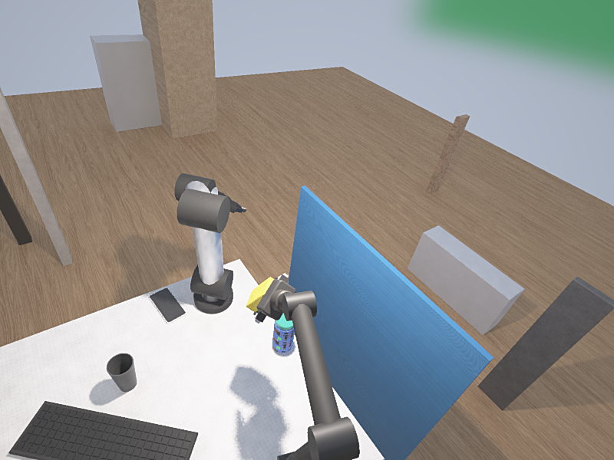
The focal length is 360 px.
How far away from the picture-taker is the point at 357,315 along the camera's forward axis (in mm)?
1413

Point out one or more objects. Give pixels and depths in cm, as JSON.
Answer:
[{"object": "phone", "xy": [167, 305], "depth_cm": 127.7}, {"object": "cup", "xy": [120, 367], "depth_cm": 103.8}, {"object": "keyboard", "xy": [99, 437], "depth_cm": 93.6}, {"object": "jar", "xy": [282, 335], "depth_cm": 112.7}]

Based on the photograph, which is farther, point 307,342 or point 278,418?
point 278,418

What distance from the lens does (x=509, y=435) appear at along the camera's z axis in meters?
1.902

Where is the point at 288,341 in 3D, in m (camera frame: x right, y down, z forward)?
(-0.058, 0.359, 1.157)

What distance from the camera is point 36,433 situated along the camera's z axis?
0.925m

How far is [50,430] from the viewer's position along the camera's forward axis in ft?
3.072

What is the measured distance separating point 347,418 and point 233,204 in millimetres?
1047

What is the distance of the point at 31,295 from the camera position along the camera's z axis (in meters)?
2.188

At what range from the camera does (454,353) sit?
1048 mm

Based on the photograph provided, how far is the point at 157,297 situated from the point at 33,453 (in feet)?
1.733

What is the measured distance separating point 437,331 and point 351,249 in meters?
0.400

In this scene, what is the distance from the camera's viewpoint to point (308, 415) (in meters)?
1.059

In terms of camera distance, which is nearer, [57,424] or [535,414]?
[57,424]

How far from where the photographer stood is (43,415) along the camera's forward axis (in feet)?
3.141

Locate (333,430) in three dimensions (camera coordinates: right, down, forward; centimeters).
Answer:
(3.6, 27.1, 48.6)

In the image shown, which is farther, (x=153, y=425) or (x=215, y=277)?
(x=215, y=277)

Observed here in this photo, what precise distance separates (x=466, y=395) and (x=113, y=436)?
72.25 inches
